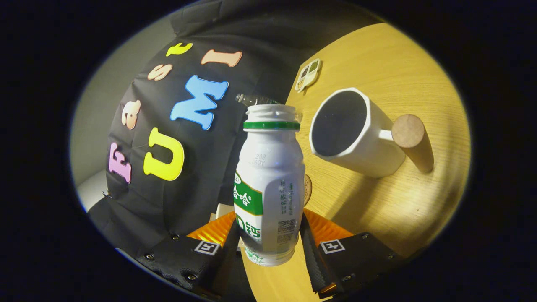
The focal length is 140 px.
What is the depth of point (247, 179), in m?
0.084
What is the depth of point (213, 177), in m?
0.679
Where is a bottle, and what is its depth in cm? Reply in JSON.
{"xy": [269, 184], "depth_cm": 8.0}
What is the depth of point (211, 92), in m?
0.664
